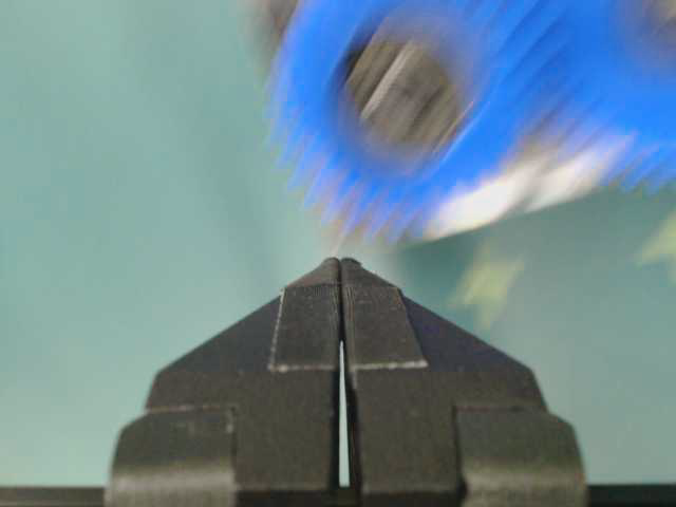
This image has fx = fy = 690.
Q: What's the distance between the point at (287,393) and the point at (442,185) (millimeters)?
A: approx. 102 millimetres
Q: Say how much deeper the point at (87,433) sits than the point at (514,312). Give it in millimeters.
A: approx. 54 millimetres
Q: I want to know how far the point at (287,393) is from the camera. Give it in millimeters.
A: approx. 87 millimetres
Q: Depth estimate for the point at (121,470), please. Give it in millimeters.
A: approx. 76 millimetres
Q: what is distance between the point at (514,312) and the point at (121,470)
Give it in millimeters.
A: approx. 207 millimetres
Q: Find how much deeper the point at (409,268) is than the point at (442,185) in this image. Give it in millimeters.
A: approx. 85 millimetres
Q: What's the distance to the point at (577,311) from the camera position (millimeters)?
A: approx. 258 millimetres
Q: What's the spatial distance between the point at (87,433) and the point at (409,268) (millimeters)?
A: approx. 170 millimetres
